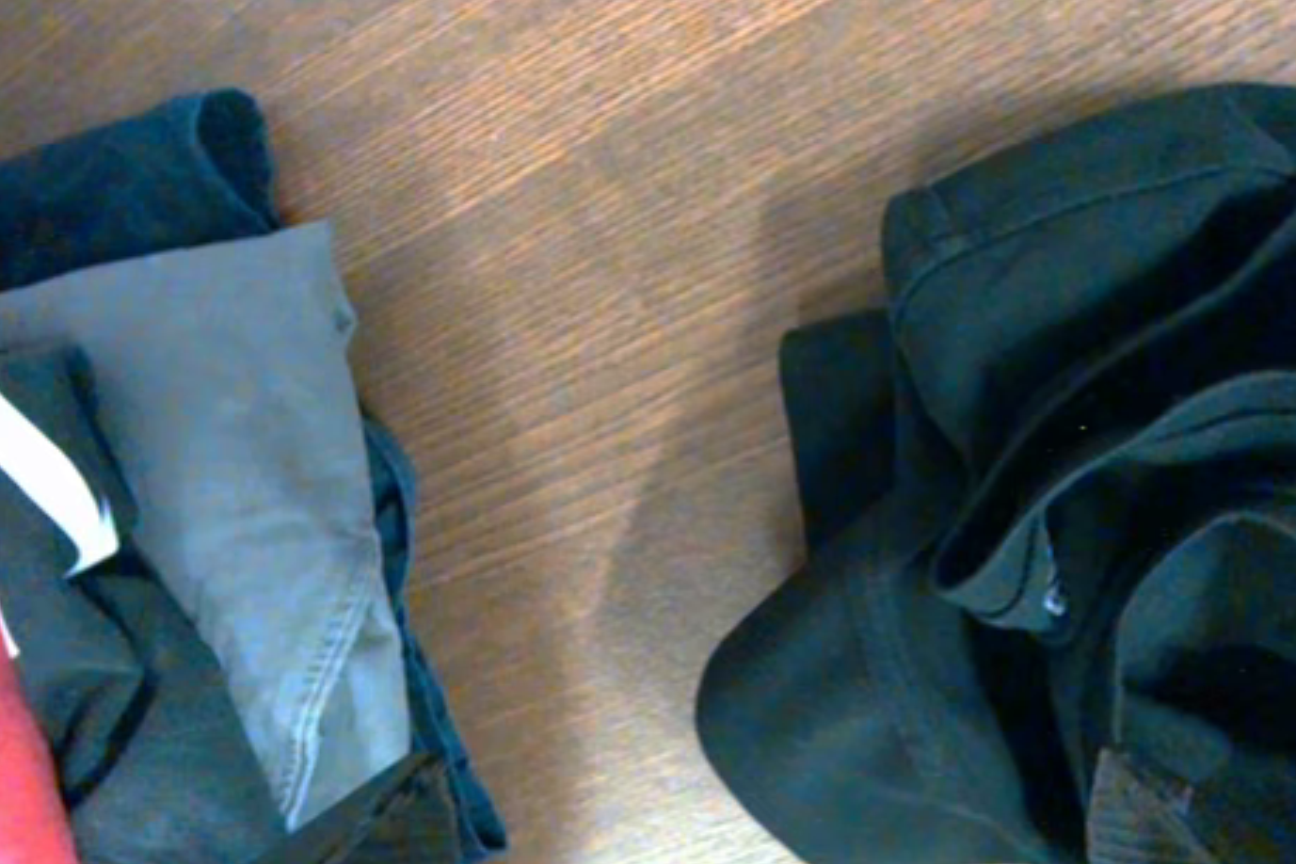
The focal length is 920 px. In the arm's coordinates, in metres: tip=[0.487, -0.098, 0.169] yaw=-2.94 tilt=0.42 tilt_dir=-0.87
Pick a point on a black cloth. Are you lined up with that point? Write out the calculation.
Black cloth: pixel (165, 786)
Where the gripper would land: (878, 584)
Offset right in the picture ≈ -0.167 m
Offset up in the picture ≈ -0.055 m
Picture right, in the arm's axes = (cos(yaw), sin(yaw)) = (cos(-2.94), sin(-2.94)) = (-0.980, -0.200)
Picture up, in the arm's axes = (-sin(yaw), cos(yaw)) = (0.200, -0.980)
Move = offset right × picture right + offset up × picture up = -0.167 × (-0.980, -0.200) + (-0.055) × (0.200, -0.980) = (0.153, 0.087) m
Goal = tip + move = (0.487, -0.098) + (0.153, 0.087) = (0.640, -0.011) m
Distance to move = √(0.153² + 0.087²) = 0.176 m
Lined up (within 0.02 m)? 0.176 ≥ 0.02, so no
